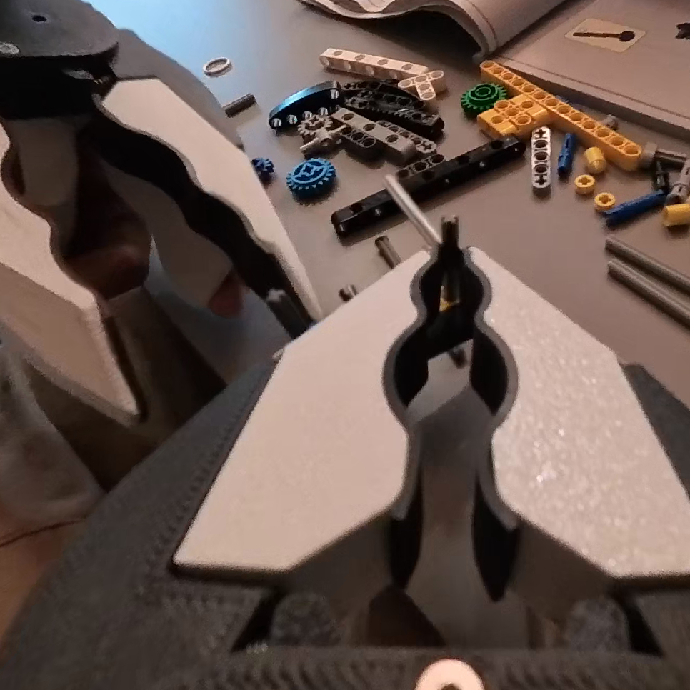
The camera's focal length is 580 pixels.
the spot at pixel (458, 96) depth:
26.9 cm.
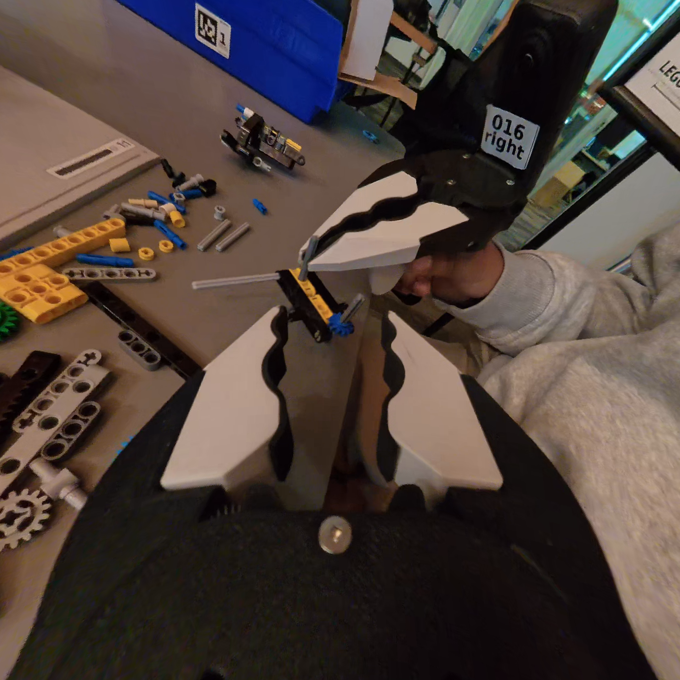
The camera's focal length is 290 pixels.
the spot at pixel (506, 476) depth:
6.4 cm.
